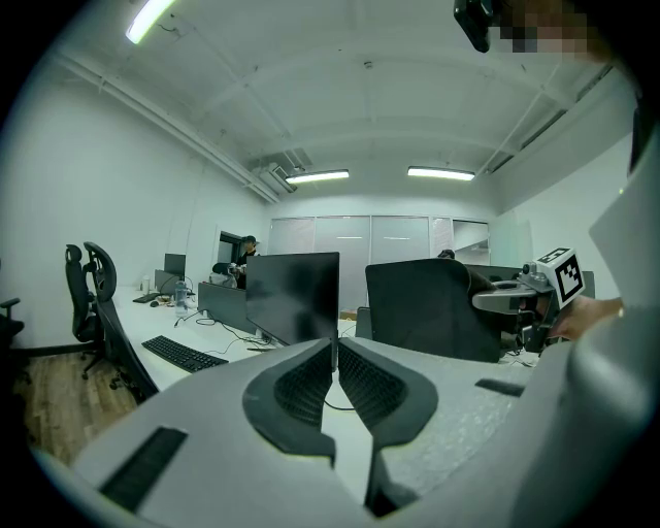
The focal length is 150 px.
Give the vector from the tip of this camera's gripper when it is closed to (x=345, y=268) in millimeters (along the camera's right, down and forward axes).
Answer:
(291, 87, 2970)

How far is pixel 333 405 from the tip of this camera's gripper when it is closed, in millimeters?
464

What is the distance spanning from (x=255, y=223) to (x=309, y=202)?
138.7 centimetres

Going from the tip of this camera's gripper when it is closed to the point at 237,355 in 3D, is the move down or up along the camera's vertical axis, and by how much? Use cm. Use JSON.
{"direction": "down", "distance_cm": 37.4}

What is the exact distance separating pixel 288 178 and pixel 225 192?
4.101 ft

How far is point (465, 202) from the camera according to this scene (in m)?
2.61

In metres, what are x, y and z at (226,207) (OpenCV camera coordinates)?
(-2.014, -1.038, 2.588)

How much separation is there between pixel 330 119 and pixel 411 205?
2229 mm

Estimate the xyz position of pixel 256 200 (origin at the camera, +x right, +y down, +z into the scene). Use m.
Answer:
(-1.777, -1.455, 3.365)

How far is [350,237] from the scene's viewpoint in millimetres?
3121

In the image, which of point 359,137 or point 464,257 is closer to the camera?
point 359,137

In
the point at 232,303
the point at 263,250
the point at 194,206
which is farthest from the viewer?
the point at 263,250

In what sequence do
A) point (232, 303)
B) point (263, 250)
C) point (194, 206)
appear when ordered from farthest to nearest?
point (263, 250)
point (194, 206)
point (232, 303)

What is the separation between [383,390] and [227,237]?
12.173 feet

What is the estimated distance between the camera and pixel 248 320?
0.79 metres

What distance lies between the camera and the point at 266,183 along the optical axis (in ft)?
10.45

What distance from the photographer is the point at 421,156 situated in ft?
8.77

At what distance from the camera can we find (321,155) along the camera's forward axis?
10.027 feet

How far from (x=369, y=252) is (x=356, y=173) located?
1.82 metres

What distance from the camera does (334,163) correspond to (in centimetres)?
332.2

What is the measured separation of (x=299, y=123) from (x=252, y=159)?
1425mm

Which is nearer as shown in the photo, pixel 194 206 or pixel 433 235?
pixel 194 206

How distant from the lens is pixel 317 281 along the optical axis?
0.47 m

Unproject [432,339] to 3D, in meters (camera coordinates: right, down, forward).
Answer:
(0.177, 0.137, 0.227)

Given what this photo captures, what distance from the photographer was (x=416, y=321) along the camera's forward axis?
244mm

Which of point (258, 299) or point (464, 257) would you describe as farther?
point (464, 257)

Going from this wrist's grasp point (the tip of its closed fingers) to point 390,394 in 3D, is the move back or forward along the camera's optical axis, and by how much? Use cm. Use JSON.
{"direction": "back", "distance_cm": 5.3}
